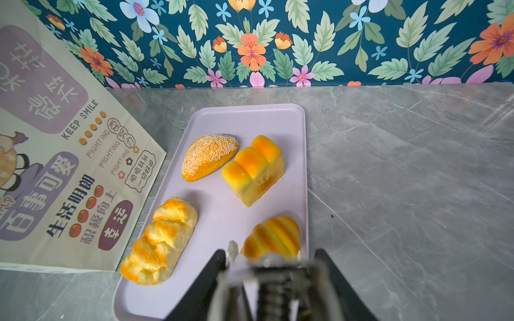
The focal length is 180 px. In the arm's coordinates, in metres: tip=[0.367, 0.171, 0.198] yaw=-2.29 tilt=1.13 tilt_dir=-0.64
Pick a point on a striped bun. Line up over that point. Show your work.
Striped bun: pixel (273, 234)
Going straight down, the gripper lands at: (266, 257)
Error right in the picture: about -0.013 m, after correcting for the viewing angle (in raw pixels, the point is right of the landing spot)
Error up in the picture: about 0.046 m
Picture right, in the arm's axes = (cos(yaw), sin(yaw)) = (cos(-2.29), sin(-2.29)) = (-0.659, -0.752)
Picture up, in the arm's axes = (-sin(yaw), cos(yaw)) = (0.752, -0.659)
Move = error right * picture right + error up * picture up = -0.013 * (-0.659, -0.752) + 0.046 * (0.752, -0.659) = (0.043, -0.021) m
New position = tip + move = (0.367, 0.171) + (0.043, -0.021) = (0.410, 0.150) m
Distance to move = sqrt(0.043^2 + (-0.021)^2) = 0.048 m
Lined up before moving (within 0.02 m)? 0.048 >= 0.02, so no
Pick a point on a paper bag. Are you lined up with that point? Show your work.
Paper bag: pixel (55, 172)
Going straight down, the gripper lands at: (266, 257)
Error right in the picture: about -0.250 m
Error up in the picture: about 0.095 m
Picture right, in the arm's axes = (cos(yaw), sin(yaw)) = (cos(-2.29), sin(-2.29)) = (-0.659, -0.752)
Picture up, in the arm's axes = (-sin(yaw), cos(yaw)) = (0.752, -0.659)
Move = error right * picture right + error up * picture up = -0.250 * (-0.659, -0.752) + 0.095 * (0.752, -0.659) = (0.236, 0.125) m
New position = tip + move = (0.367, 0.171) + (0.236, 0.125) = (0.603, 0.296) m
Distance to move = sqrt(0.236^2 + 0.125^2) = 0.267 m
Lined up (within 0.02 m)? 0.267 >= 0.02, so no
